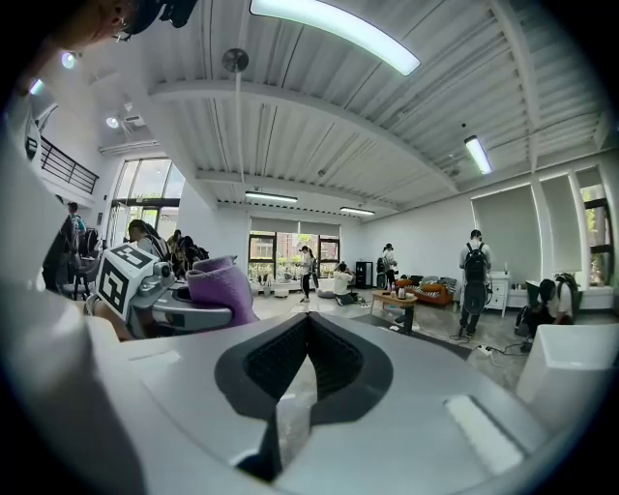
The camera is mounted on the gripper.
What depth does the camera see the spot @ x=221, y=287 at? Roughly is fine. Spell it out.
fifteen centimetres
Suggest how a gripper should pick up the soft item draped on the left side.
Pinch a fold and lift gently
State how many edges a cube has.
Twelve edges
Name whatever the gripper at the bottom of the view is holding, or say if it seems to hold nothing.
Nothing apparent
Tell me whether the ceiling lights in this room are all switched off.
No, the ceiling lights are on.
